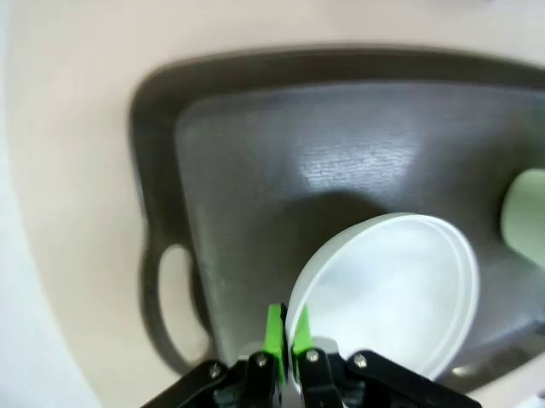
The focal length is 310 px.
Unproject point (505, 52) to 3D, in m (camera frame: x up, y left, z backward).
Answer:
(0.137, -0.205, -0.183)

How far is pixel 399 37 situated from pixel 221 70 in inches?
4.67

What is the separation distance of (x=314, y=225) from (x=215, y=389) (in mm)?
122

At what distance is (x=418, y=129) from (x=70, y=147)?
21.9 centimetres

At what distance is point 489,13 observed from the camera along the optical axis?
174 millimetres

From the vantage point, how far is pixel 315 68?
0.165 meters

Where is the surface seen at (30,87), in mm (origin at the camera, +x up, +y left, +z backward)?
(76, 148, -141)

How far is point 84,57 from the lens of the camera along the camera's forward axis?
14.4 cm

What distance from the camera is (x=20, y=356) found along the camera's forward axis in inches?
7.21

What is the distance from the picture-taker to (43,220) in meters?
0.163

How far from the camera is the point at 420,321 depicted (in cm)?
17.2

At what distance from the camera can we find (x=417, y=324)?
173 millimetres

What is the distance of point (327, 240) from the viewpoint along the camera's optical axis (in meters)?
0.194

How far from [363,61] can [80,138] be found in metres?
0.176

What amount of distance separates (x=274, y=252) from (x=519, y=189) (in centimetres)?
20.7

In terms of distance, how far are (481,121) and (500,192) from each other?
65 mm

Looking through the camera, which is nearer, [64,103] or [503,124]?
[64,103]

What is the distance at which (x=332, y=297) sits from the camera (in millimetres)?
168

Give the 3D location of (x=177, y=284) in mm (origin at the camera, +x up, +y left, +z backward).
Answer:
(-47, 57, -187)

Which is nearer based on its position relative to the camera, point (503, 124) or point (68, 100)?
point (68, 100)
